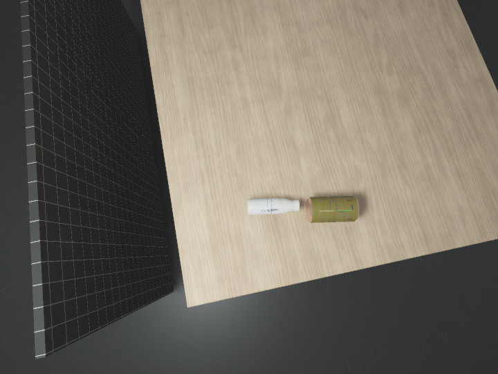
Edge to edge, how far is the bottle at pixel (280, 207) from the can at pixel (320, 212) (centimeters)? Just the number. 2.1
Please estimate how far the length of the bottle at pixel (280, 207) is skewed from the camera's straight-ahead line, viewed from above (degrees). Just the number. 88
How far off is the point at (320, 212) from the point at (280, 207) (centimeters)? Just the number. 10.1
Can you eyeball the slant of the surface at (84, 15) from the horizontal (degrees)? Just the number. 90
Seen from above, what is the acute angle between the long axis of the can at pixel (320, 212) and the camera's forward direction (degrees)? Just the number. 88
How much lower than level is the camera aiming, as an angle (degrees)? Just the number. 77
